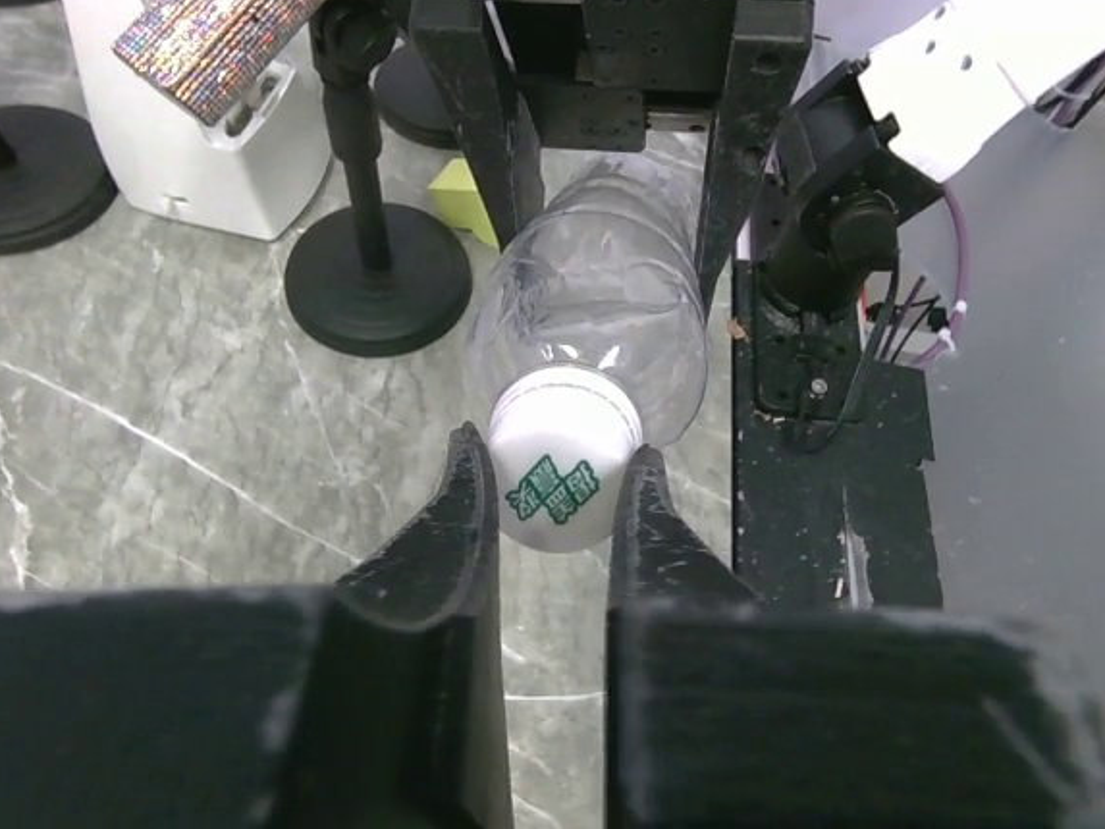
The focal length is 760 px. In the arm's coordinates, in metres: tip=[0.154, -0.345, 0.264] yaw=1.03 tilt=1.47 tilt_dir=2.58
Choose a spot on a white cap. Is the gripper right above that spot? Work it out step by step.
White cap: pixel (565, 425)
Spot straight below the gripper: (578, 460)
Offset right in the image ≈ -0.004 m
Offset up in the image ≈ 0.000 m
Image right, in the arm's axes = (cos(yaw), sin(yaw)) = (cos(1.03), sin(1.03)) = (0.515, 0.857)
Image up, in the arm's axes = (-sin(yaw), cos(yaw)) = (-0.857, 0.515)
Move = offset right × image right + offset up × image up = -0.004 × (0.515, 0.857) + 0.000 × (-0.857, 0.515) = (-0.002, -0.003) m
New position = tip + move = (0.154, -0.345) + (-0.002, -0.003) = (0.152, -0.348) m
Distance to move = √((-0.002)² + (-0.003)²) = 0.004 m
Lined up (within 0.02 m)? 0.004 < 0.02, so yes
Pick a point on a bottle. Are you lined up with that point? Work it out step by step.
Bottle: pixel (587, 336)
Spot straight below the gripper: (578, 460)
Offset right in the image ≈ 0.001 m
Offset up in the image ≈ 0.028 m
Image right, in the arm's axes = (cos(yaw), sin(yaw)) = (cos(1.03), sin(1.03)) = (0.515, 0.857)
Image up, in the arm's axes = (-sin(yaw), cos(yaw)) = (-0.857, 0.515)
Move = offset right × image right + offset up × image up = 0.001 × (0.515, 0.857) + 0.028 × (-0.857, 0.515) = (-0.023, 0.015) m
New position = tip + move = (0.154, -0.345) + (-0.023, 0.015) = (0.131, -0.330) m
Distance to move = √((-0.023)² + 0.015²) = 0.027 m
Lined up (within 0.02 m)? 0.027 ≥ 0.02, so no
